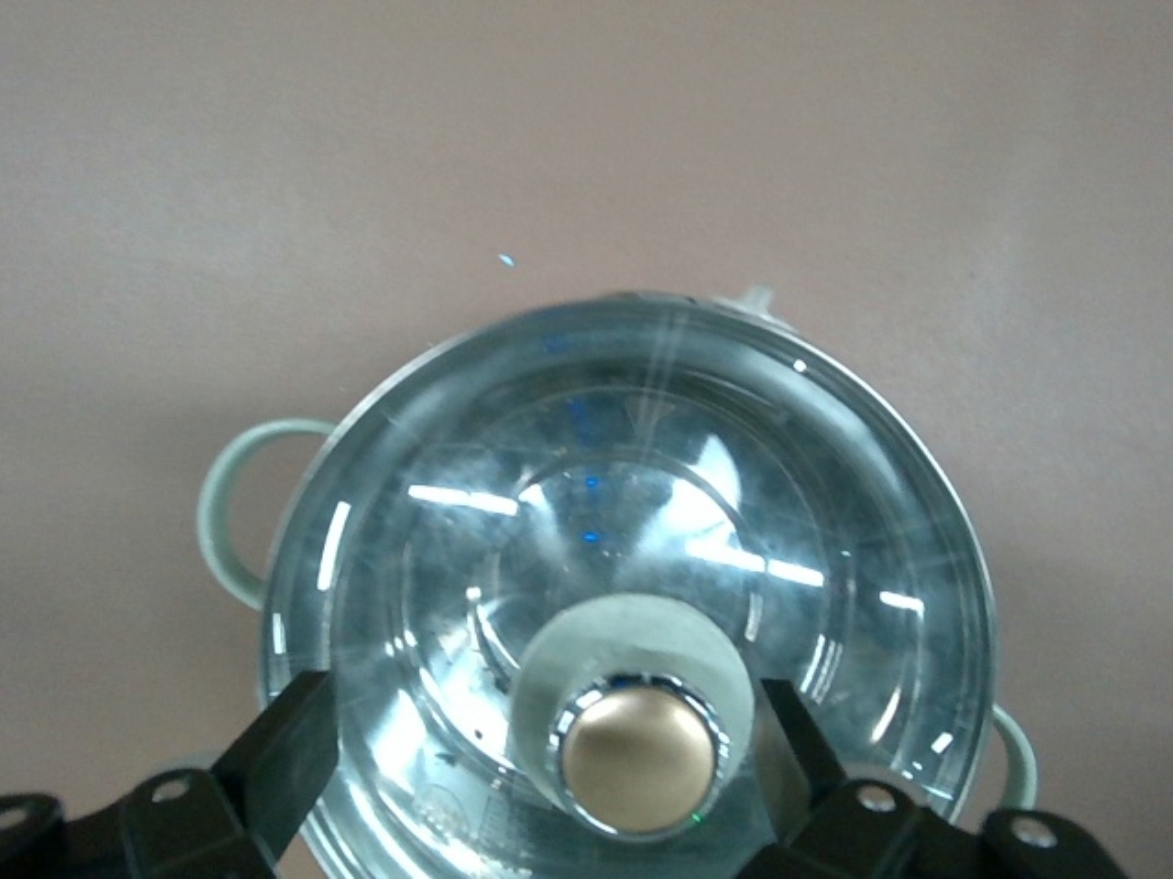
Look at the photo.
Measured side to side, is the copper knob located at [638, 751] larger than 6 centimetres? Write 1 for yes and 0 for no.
0
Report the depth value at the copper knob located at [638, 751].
~0.162 metres
